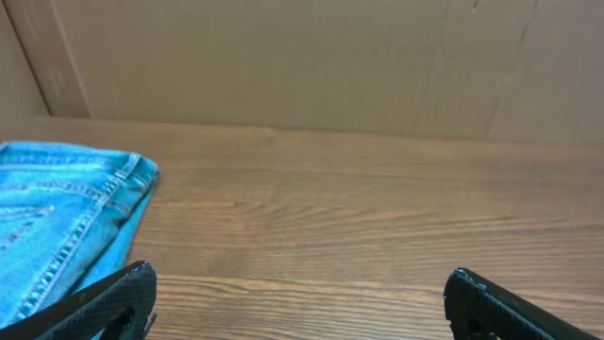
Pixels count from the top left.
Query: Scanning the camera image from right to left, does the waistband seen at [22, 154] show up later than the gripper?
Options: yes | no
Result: yes
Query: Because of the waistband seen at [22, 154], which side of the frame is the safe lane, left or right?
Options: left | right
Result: right
